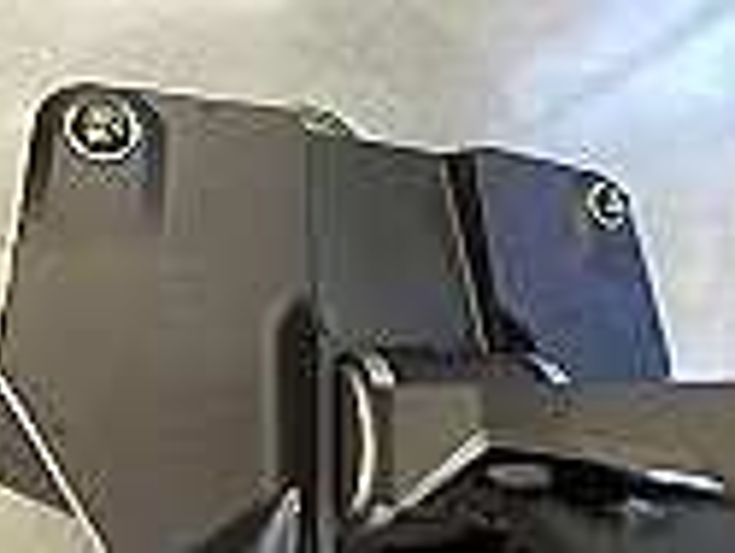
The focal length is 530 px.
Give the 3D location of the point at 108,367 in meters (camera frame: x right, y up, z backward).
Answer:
(-0.190, -0.067, -0.392)

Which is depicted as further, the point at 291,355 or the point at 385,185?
the point at 385,185

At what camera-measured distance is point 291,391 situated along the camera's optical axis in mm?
416

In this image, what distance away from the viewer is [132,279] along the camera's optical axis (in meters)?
0.414

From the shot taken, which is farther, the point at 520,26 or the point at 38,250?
the point at 520,26

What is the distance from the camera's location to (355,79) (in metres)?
0.891

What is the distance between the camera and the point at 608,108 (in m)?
1.112

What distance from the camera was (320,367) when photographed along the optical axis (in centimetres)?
40.1

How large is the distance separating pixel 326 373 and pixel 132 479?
0.503 ft

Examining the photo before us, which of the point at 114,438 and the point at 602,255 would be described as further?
the point at 602,255

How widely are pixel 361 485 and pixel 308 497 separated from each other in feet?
0.191

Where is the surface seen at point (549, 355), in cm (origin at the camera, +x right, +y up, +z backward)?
(18.5, -8.1, -54.2)

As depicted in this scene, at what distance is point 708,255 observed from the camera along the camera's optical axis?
1.155 metres

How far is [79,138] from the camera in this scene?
16.48 inches

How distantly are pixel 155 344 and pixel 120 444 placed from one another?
74mm

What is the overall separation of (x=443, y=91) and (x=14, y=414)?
0.821 meters

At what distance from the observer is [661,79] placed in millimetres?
1199

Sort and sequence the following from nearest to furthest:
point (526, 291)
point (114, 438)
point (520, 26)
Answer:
point (114, 438)
point (526, 291)
point (520, 26)

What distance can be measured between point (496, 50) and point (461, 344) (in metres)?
0.711

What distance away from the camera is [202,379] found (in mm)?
407

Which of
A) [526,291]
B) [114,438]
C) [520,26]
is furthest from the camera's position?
[520,26]

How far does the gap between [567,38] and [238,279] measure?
0.981m

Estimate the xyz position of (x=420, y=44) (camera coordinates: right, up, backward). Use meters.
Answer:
(0.095, 0.417, -0.956)
